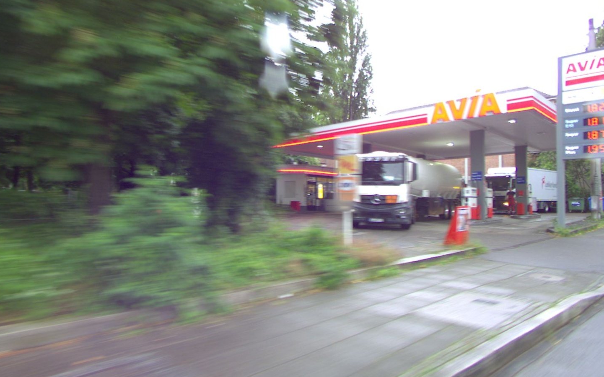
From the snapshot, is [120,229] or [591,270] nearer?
[120,229]

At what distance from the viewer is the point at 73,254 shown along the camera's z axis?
4.12 metres

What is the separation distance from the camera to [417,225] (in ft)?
62.3

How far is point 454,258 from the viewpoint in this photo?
364 inches

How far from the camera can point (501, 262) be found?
901 cm

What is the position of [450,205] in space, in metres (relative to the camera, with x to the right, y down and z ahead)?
(8.47, 0.95, 24.85)

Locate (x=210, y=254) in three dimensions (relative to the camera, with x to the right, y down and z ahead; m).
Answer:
(-1.51, 1.04, 6.72)

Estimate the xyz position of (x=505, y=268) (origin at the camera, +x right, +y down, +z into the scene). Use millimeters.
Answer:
(3774, 1448, 8155)

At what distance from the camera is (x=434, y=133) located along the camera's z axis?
24.8 m

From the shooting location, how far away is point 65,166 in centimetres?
567

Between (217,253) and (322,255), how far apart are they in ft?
5.77

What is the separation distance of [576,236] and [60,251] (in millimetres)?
16084

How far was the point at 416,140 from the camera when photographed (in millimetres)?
27062

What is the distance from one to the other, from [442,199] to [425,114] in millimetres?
5290

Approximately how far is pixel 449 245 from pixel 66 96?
8.60 meters

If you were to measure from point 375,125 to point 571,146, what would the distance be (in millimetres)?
8655

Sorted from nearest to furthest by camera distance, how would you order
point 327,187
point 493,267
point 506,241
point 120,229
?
point 120,229 → point 493,267 → point 506,241 → point 327,187

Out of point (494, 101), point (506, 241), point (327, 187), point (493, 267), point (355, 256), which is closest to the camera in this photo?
point (355, 256)

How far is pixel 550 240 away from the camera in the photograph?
13.5 metres

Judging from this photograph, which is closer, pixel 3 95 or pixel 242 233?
pixel 3 95

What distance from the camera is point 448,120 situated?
20.3 m

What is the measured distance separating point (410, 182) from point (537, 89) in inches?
252

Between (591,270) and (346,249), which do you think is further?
(591,270)
